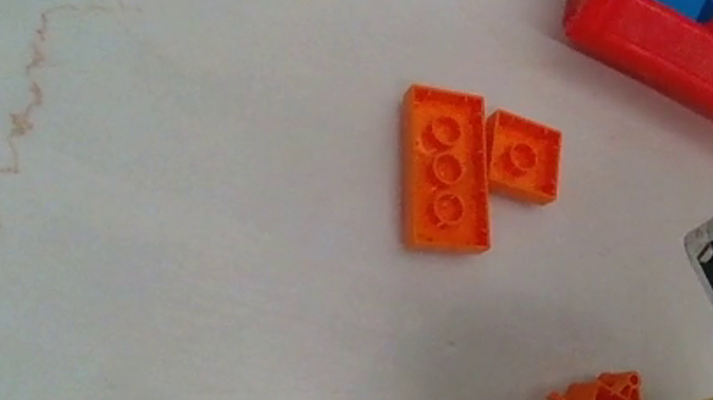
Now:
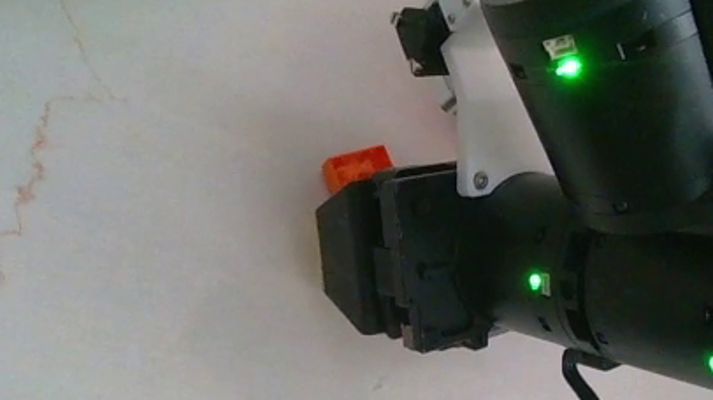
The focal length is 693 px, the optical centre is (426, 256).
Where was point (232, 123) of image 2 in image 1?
[268, 37]
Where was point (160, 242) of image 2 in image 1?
[186, 181]
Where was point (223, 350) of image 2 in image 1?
[265, 308]
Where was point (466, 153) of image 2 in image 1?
moved
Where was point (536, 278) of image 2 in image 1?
moved
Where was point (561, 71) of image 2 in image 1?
moved
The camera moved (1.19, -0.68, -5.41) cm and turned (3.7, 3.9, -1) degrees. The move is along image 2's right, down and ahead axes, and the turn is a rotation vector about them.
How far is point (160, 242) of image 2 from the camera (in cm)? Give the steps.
Match in image 1: (186, 181)
Lens distortion: small
Without the rotation = (186, 181) rotated by (-3.7, -3.9, 1) degrees = (134, 220)
Disparity in x = 134 - 160 = -26 px
Pixels from centre = 134 - 426 = -292 px
Depth = (focal length · move right - pixels from centre · move ahead) / disparity = (693 · 1.19 - (-292) · (-5.41)) / (-26) = (824.67 - 1579.72) / (-26) = -755.05 / (-26) = 29.0 cm
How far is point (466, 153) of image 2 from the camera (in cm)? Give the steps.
Match in image 1: it moved, so can't triangulate
Depth ≈ 23.3 cm
